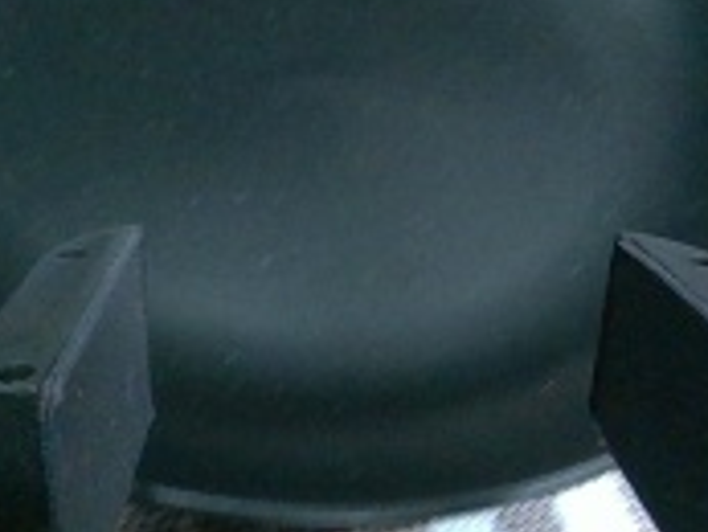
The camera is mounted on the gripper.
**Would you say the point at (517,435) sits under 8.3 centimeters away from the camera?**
No

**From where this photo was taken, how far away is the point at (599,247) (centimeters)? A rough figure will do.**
18 centimeters from the camera.

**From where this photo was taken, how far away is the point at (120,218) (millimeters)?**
I'd estimate 164 millimeters.

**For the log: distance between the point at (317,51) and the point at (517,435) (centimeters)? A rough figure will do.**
Roughly 10 centimeters.

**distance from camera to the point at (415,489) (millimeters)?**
Around 122 millimeters.

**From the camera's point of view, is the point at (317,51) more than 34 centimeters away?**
No

